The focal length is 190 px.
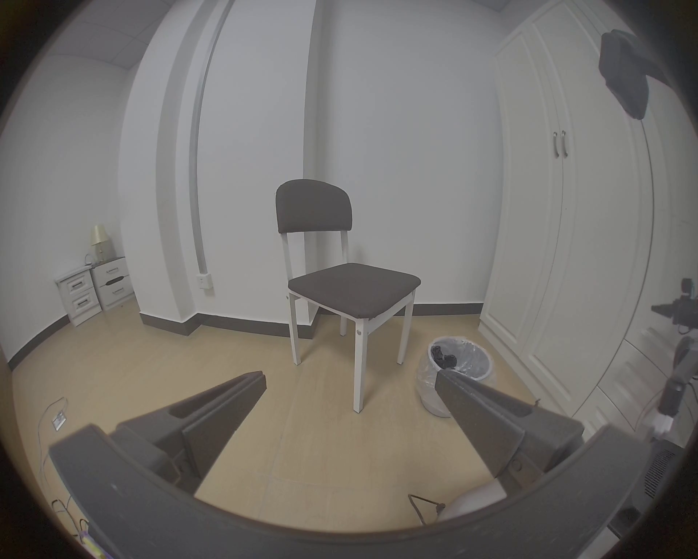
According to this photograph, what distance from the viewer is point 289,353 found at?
2.967ft

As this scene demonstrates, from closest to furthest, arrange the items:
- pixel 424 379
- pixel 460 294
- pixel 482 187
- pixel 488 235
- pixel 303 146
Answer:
pixel 424 379
pixel 303 146
pixel 482 187
pixel 488 235
pixel 460 294

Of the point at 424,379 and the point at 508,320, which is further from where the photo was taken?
the point at 508,320

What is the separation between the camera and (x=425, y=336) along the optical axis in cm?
105.8

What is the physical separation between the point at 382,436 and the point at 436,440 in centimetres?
18.7

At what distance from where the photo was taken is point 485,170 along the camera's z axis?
36.56 inches

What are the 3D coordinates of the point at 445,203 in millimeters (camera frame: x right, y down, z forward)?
(591, -467, 1027)

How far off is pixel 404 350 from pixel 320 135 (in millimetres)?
1238

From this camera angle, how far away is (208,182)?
762mm

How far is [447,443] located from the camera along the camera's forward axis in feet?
1.505

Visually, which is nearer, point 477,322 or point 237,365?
point 237,365

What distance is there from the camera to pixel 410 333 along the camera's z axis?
1084mm

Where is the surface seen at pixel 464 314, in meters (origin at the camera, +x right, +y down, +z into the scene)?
(0.874, 0.262, 1.276)

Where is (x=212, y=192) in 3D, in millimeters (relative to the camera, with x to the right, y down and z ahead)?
(-699, -451, 780)

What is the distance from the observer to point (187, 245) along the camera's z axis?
34.07 inches

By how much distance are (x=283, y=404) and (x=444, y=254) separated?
1200 millimetres

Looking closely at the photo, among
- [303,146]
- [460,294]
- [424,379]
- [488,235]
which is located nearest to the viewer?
[424,379]

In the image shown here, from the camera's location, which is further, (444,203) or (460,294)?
(460,294)

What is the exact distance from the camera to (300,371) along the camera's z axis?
793 millimetres

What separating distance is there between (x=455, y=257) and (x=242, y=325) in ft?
4.649

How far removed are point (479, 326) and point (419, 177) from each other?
1.016m

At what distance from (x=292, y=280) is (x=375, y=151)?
86.1 cm

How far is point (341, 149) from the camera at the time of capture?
94.3 cm
